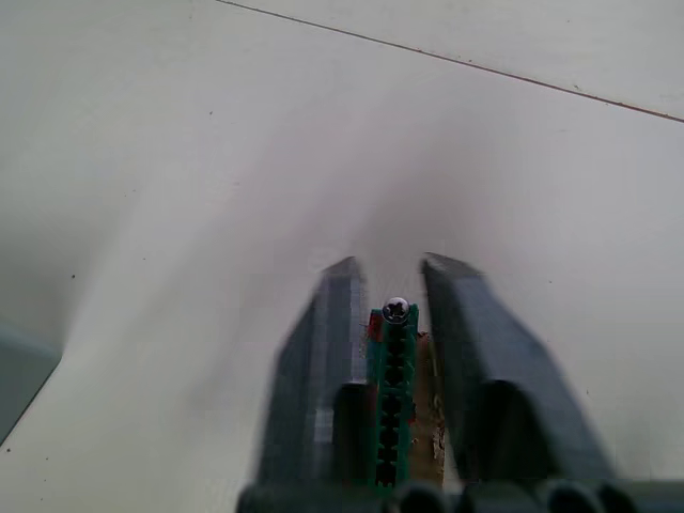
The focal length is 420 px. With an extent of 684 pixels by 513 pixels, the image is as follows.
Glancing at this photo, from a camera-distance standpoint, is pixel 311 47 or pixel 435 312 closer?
pixel 435 312

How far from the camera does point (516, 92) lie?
153 mm

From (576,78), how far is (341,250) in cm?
11.2

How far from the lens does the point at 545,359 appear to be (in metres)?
0.07

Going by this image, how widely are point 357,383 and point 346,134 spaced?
4.19 inches

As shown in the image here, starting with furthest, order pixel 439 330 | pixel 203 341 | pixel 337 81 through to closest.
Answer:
pixel 337 81
pixel 203 341
pixel 439 330

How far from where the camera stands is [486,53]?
0.16m

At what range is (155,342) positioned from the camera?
11.7cm

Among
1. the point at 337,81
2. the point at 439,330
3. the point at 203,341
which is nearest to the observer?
the point at 439,330

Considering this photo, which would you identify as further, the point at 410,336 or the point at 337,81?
the point at 337,81

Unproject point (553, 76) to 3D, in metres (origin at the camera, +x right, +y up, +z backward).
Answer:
(0.079, 0.066, -0.155)

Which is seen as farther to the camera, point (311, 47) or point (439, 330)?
point (311, 47)

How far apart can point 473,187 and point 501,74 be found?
2.24 inches

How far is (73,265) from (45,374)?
0.04m

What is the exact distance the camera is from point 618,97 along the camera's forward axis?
14.8 cm

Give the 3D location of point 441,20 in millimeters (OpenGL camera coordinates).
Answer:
(42, 98, -174)

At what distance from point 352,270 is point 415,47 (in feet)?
0.40

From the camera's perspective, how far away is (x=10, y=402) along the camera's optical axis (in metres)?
0.11

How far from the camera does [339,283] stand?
8.6 cm

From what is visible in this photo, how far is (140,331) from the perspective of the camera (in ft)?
0.39

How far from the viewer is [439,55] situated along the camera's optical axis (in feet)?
0.54

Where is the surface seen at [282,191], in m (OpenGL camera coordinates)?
(-0.020, 0.020, -0.139)
